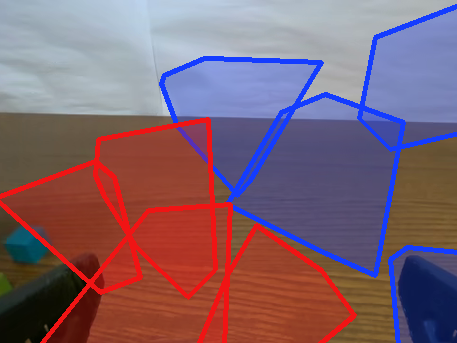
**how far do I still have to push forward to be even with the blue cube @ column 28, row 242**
Along the tool axis, the blue cube @ column 28, row 242 sits beyond the tool tip by 16.5 cm.

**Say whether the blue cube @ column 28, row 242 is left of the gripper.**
Yes

